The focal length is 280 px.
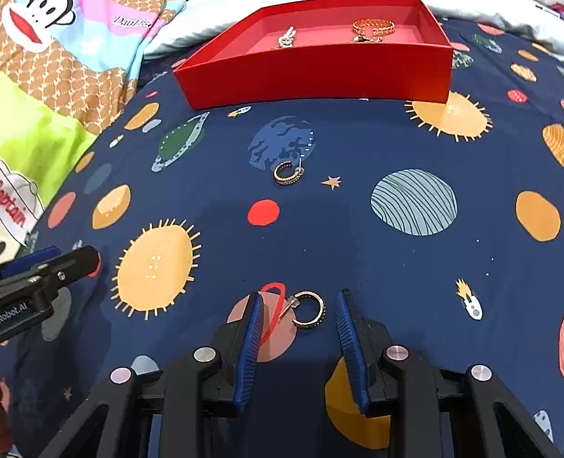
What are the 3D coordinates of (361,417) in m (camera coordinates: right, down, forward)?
(0.031, 0.076, 0.093)

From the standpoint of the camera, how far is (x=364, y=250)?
0.446 feet

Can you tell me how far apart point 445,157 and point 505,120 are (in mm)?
80

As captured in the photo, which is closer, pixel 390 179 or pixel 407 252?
pixel 407 252

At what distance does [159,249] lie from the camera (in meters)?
0.172

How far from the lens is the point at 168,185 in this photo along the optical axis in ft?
0.678

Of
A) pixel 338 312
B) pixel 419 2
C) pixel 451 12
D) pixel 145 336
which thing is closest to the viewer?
pixel 338 312

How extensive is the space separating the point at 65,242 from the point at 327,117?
25.6 centimetres

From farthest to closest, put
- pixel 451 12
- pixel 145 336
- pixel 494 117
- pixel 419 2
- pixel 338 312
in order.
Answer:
1. pixel 451 12
2. pixel 419 2
3. pixel 494 117
4. pixel 145 336
5. pixel 338 312

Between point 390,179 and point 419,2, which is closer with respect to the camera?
point 390,179

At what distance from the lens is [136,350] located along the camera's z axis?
0.443ft

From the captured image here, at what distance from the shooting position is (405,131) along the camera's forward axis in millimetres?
174

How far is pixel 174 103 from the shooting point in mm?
299

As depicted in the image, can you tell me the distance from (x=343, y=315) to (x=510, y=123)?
0.650ft

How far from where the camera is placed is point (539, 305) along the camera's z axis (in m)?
0.091

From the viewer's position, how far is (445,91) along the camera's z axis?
171mm

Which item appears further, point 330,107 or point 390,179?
point 330,107

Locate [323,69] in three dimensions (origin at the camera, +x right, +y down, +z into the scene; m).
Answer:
(0.030, -0.122, 0.192)

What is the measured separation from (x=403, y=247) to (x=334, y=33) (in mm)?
330

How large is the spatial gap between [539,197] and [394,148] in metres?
0.102

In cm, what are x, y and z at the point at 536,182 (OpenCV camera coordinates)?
(16.1, -3.1, 12.4)

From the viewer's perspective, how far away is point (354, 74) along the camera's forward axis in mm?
187

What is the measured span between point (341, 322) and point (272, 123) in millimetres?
162
